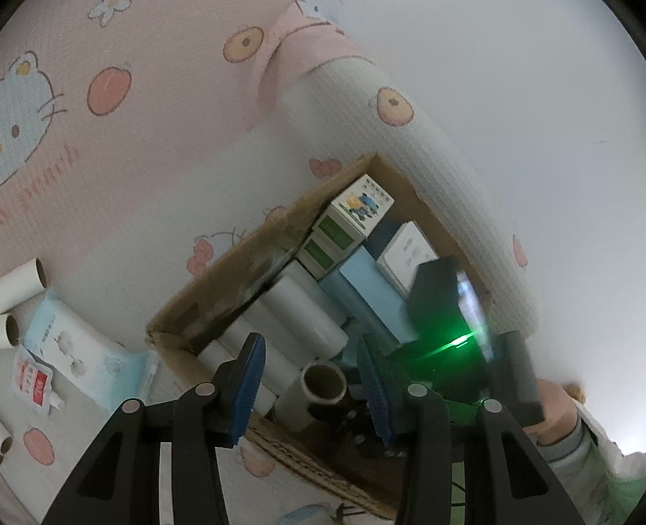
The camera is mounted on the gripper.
> The surface at (217, 225) and the surface at (149, 409): distance?
34.4 centimetres.
> If I'm looking through this camera, how far away is the surface at (217, 225)?
37.4 centimetres.
> In terms of distance to the camera, which is greater: the surface at (149, 409) or the surface at (242, 169)?
The surface at (242, 169).
> Can you tell how far the surface at (402, 437) is from the camera?
6.1 centimetres.
> What's the camera's distance to the surface at (411, 216)?
30.7 centimetres.
> Report the depth value at the surface at (418, 201).
29.8 centimetres.
